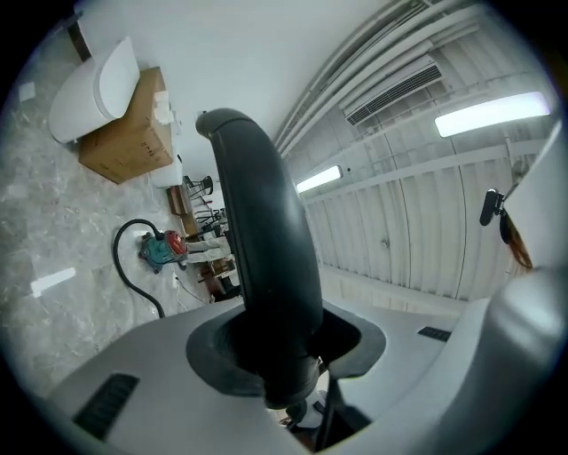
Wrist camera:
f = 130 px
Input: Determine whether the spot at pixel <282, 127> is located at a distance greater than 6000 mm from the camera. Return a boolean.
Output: false
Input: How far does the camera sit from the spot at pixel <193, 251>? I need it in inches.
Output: around 83.1 in
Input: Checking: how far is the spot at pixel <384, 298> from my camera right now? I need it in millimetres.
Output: around 1947 mm
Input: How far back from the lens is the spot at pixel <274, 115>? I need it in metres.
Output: around 1.981 m
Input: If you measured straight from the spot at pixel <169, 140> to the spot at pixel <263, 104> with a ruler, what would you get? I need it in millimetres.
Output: around 1499 mm
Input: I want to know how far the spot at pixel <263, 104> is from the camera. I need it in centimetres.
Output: around 161.6 cm
